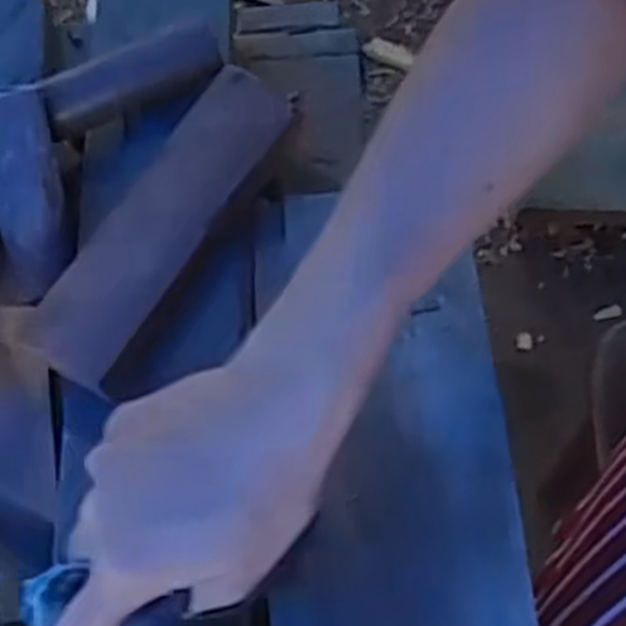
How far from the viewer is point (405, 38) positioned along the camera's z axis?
141.6 centimetres

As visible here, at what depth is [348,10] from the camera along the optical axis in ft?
4.838

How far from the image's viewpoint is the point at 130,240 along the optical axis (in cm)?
50.5

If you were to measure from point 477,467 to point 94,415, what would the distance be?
0.192 meters

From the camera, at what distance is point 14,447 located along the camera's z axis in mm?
486

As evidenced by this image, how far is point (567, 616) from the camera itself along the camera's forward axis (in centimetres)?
51.9

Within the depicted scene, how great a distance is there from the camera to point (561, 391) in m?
1.196

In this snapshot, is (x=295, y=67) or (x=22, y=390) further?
(x=295, y=67)

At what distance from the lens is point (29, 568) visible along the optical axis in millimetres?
498

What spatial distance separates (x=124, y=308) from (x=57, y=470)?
0.279ft

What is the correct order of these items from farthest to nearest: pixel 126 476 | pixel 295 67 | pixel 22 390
pixel 295 67 > pixel 22 390 > pixel 126 476

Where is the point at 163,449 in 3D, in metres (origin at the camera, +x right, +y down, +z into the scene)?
(-0.055, 0.051, 0.370)

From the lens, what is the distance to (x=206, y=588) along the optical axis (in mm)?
370

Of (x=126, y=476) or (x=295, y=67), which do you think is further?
(x=295, y=67)

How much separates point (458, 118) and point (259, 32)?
32.4 centimetres

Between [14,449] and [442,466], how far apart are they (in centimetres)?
20.7

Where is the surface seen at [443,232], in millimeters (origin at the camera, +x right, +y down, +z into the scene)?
(49, -29, 378)

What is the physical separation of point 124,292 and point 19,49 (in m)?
0.184

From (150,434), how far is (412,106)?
0.158 m

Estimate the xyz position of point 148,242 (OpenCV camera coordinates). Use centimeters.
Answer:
(-8.1, -3.4, 50.5)

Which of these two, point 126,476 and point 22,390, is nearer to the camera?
point 126,476

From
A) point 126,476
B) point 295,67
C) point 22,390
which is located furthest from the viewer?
point 295,67

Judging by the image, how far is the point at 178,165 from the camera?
522mm
